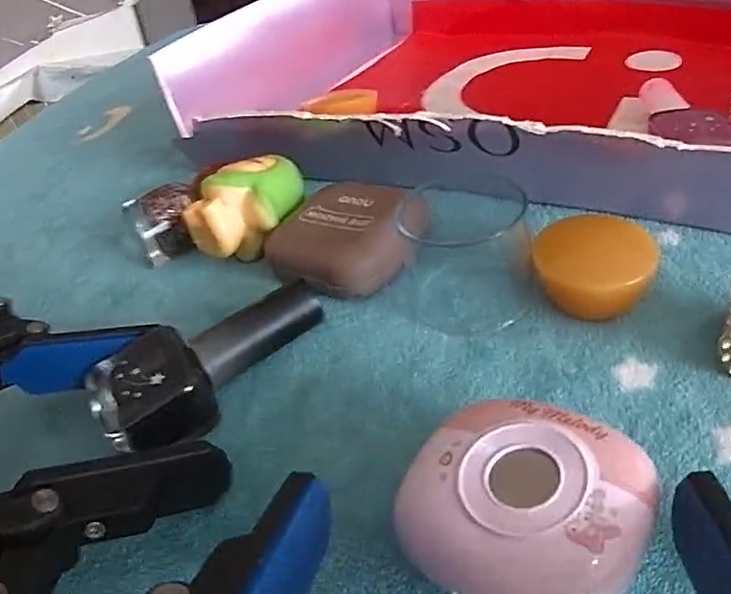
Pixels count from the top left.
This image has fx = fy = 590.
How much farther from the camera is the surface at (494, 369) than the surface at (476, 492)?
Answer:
About 2.1 in.
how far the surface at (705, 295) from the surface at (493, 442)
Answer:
About 3.7 in.
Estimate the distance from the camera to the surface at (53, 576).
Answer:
About 3.9 in.
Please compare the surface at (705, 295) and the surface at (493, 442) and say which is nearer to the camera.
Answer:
The surface at (493, 442).
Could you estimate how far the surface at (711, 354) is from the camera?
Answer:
About 5.4 in.
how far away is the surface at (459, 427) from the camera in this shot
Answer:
About 4.5 in.
